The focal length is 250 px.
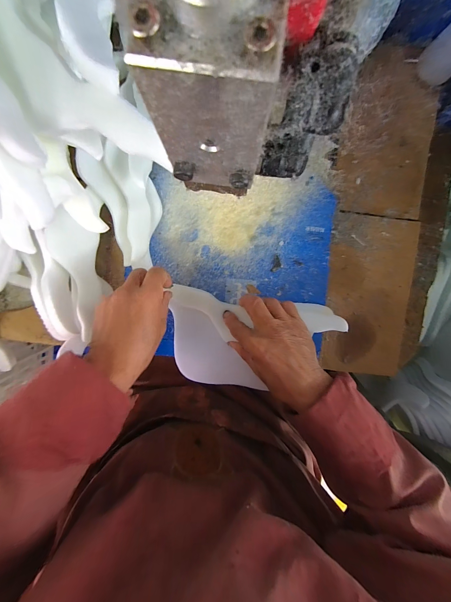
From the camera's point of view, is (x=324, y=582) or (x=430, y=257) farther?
(x=430, y=257)

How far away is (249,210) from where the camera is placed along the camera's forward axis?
1.185 ft

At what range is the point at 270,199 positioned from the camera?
0.361 metres

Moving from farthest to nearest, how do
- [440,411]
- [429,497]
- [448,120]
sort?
[440,411], [448,120], [429,497]

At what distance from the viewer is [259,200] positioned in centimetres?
36.1

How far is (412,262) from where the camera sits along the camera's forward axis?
1.238ft

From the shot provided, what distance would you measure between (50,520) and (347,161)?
54.7cm

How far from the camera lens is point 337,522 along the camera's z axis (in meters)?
0.341

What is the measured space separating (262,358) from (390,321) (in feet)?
0.769

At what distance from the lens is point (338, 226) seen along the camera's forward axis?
0.367 m

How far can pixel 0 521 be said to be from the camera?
0.183 meters

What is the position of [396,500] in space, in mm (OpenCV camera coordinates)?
(166, 194, 239)

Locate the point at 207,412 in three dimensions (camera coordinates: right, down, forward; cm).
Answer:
(-3.2, 19.4, 42.8)

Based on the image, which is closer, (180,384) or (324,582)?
(324,582)

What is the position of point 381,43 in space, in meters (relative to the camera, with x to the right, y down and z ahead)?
(0.226, -0.373, 0.357)

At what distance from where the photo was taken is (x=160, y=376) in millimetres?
472

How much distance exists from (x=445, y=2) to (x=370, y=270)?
33.6 centimetres

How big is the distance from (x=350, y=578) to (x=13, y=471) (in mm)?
269

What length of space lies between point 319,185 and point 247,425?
0.399 meters

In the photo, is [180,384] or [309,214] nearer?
[309,214]

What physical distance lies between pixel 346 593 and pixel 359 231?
1.264ft

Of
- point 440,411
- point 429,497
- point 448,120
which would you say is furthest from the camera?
point 440,411

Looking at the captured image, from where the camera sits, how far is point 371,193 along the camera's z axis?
1.202 feet
